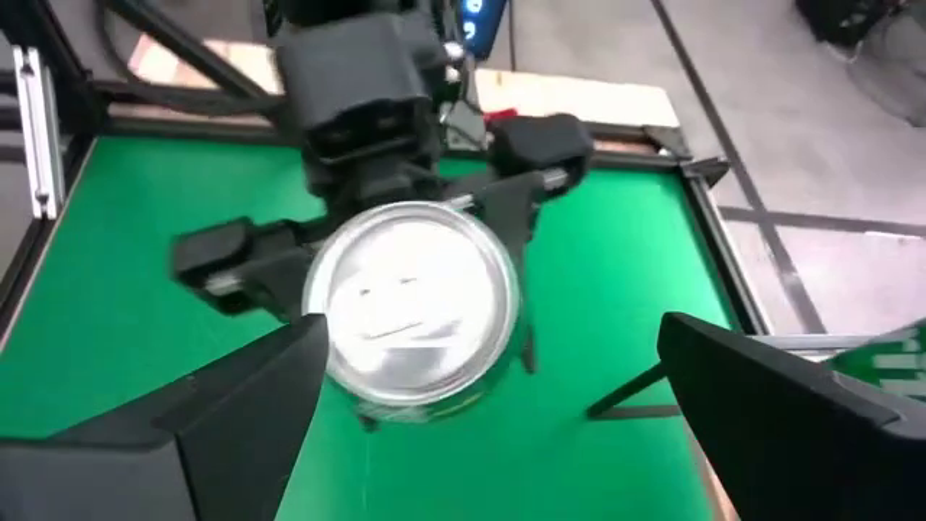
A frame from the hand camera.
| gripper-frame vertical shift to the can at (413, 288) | Up: 0.3 centimetres. |
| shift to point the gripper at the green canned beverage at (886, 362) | Right: 22.7 centimetres and down: 9.0 centimetres. |
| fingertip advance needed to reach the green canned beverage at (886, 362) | 12.6 centimetres. |
